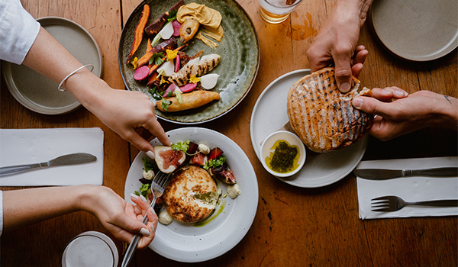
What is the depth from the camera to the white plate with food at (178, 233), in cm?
75.3
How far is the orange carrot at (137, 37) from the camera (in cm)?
77.8
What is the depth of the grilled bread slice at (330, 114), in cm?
73.5
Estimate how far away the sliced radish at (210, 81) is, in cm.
78.0
